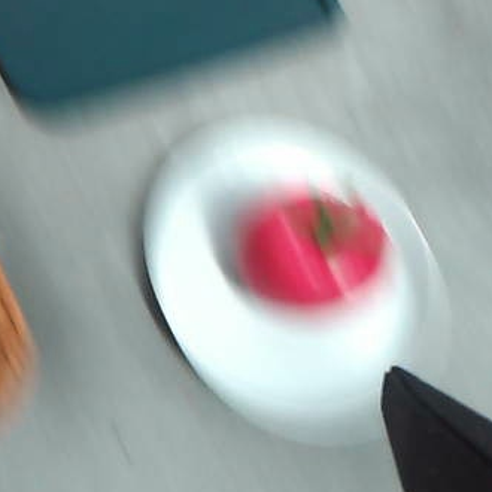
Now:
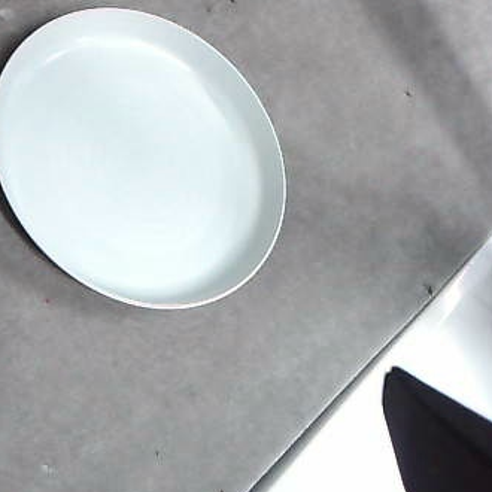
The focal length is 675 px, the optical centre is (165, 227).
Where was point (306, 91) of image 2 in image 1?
[461, 203]
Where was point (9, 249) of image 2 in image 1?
[166, 366]
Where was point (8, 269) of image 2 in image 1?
[165, 386]
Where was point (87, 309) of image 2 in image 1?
[240, 430]
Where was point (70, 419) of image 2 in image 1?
out of view
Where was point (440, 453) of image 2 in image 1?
on the gripper
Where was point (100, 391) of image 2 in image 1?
out of view
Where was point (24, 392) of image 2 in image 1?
out of view
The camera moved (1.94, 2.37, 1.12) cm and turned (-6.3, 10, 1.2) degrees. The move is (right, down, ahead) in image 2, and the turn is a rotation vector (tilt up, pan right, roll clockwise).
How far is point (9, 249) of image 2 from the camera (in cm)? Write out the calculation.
Match in image 1: (166, 366)
Lens distortion: small
Without the rotation = (166, 366) rotated by (6.3, -10, -1.2) degrees = (50, 293)
Disparity in y = 293 - 249 = 44 px
Pixels from centre = 293 - 227 = 66 px
Depth = (focal length · move down - pixels from centre · move ahead) / disparity = (675 · 2.37 - 66 · 1.12) / 44 = (1599.75 - 73.92) / 44 = 1525.83 / 44 = 34.7 cm
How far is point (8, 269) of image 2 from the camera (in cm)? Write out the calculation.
Match in image 1: (165, 386)
Lens distortion: small
Without the rotation = (165, 386) rotated by (6.3, -10, -1.2) degrees = (50, 312)
Disparity in y = 312 - 269 = 43 px
Pixels from centre = 312 - 227 = 85 px
Depth = (focal length · move down - pixels from centre · move ahead) / disparity = (675 · 2.37 - 85 · 1.12) / 43 = (1599.75 - 95.2) / 43 = 1504.55 / 43 = 35.0 cm
